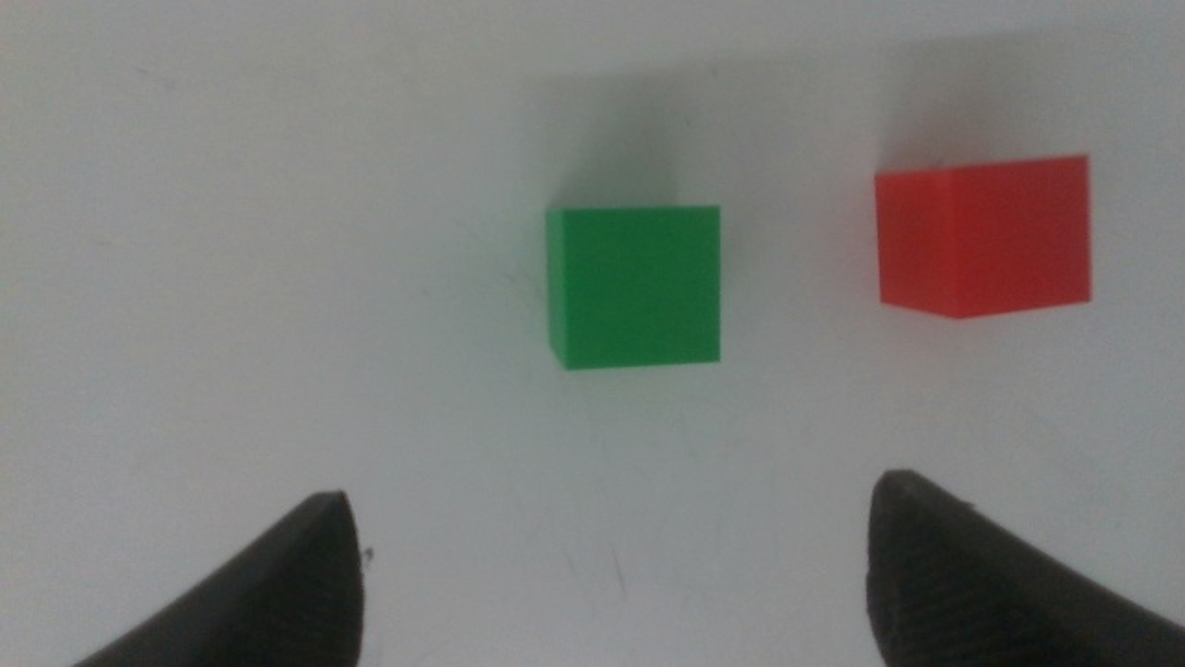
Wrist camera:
measured distance the green cube at [632, 256] to the red cube at [985, 223] (inches): 4.2
the red cube at [985, 223] measured width (inches): 1.8
